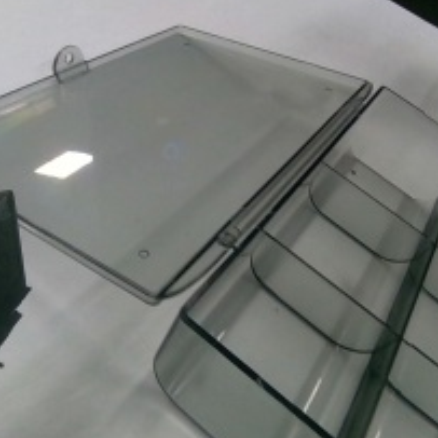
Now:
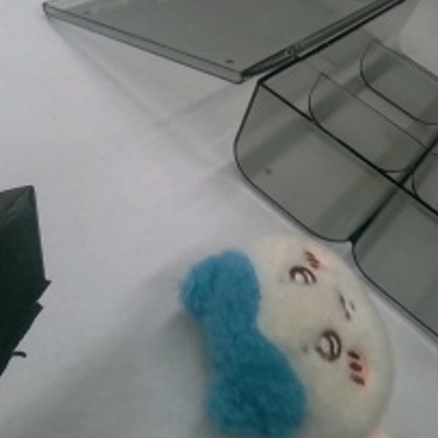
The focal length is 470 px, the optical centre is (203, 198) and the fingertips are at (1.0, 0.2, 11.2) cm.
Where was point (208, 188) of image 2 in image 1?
[123, 422]
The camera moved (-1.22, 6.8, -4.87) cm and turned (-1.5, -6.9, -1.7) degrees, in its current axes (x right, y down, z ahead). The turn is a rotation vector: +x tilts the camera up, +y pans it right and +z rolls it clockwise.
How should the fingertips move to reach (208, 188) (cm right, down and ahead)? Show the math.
In image 1: (123, 422)
Lens distortion: small
Corrected for the turn = (123, 422) rotated by (1.5, 6.9, 1.7) degrees = (175, 403)
Shift in y = 403 − 188 = 215 px
Pixels from centre = 403 − 198 = 205 px
Depth = (focal length × move down − pixels from centre × move ahead) / shift = (470 × 6.8 − 205 × (-4.87)) / 215 = (3196 − (-998.35)) / 215 = 4194.35 / 215 = 19.5 cm
Right of the camera = (x − centre x) × depth / focal length = (208 − 203) × 19.5 / 470 = 0.2 cm
Down from the camera = (y − centre y) × depth / focal length = (188 − 198) × 19.5 / 470 = -0.4 cm
Offset = (right, down, depth) − fingertips = (0.2, -0.4, 19.5) − (1.0, 0.2, 11.2) = (-0.8, -0.6, 8.3) cm
Would the fingertips close on that exact spot? no
